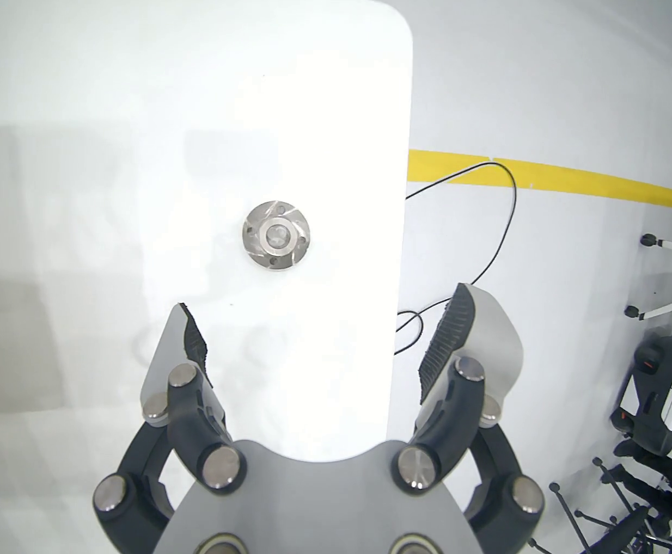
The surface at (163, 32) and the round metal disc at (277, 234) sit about 16.6 cm from each other.
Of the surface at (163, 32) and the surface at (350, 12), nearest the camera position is the surface at (163, 32).
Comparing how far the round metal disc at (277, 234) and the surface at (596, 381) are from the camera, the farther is the surface at (596, 381).
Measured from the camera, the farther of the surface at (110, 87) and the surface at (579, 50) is the surface at (579, 50).
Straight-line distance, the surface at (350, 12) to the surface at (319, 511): 29.8 cm.
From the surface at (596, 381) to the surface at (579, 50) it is 164.7 cm.
